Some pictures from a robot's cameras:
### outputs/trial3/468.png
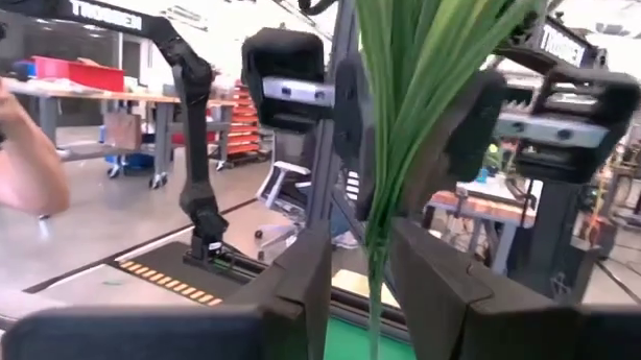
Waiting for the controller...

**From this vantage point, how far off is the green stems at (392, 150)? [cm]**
11cm

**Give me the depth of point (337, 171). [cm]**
56cm

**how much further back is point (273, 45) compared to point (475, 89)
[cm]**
5cm

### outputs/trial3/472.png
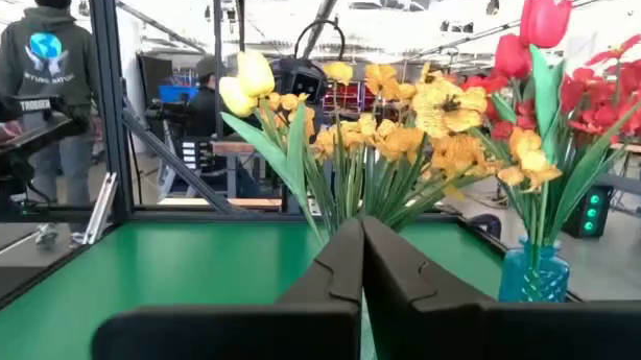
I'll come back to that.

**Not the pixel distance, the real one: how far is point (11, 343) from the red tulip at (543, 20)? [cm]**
61cm

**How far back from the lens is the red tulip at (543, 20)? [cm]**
28cm

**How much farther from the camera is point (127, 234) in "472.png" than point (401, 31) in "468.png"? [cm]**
57cm

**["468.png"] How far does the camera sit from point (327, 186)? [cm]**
57cm

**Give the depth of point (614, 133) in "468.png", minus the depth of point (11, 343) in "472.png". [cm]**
-21cm

